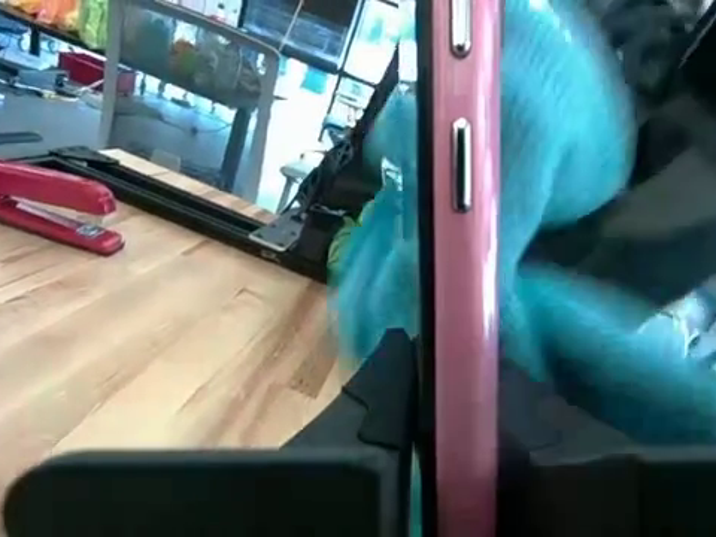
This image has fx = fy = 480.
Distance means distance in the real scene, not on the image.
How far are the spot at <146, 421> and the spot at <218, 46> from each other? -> I get 125.8cm.
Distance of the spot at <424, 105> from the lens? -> Its depth is about 6.2cm.
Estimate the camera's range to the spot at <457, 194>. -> Somewhere near 6.1cm.
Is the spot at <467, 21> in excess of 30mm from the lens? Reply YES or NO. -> YES.
